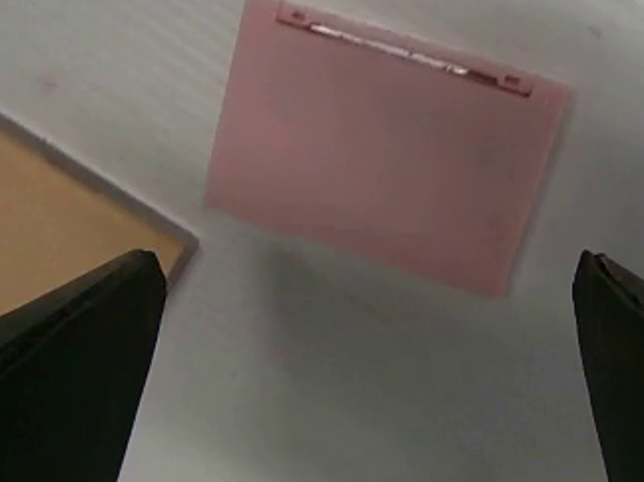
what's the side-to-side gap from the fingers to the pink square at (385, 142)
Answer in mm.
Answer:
Right: 3 millimeters.
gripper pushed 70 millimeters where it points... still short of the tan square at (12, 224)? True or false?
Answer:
False.
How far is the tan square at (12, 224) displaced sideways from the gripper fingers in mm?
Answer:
Left: 90 millimeters.
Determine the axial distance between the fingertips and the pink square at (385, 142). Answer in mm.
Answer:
37 millimeters.
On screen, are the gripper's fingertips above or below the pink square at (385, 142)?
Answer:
Below.
